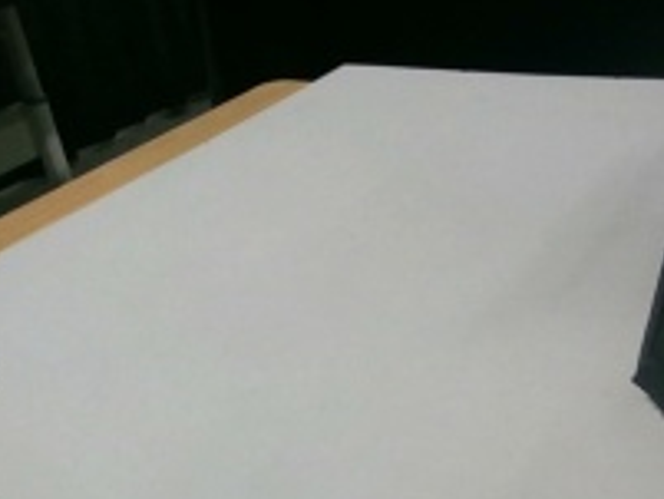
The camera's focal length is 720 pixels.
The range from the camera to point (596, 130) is 49.8 cm.
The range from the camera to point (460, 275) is 36.5 cm.
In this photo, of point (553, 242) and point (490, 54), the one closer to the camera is point (553, 242).
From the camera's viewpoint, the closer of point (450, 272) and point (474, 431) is point (474, 431).
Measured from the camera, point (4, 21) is 163.4 cm away.
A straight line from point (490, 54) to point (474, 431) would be 88.9 cm long.
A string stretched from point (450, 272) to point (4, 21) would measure 160.9 cm.
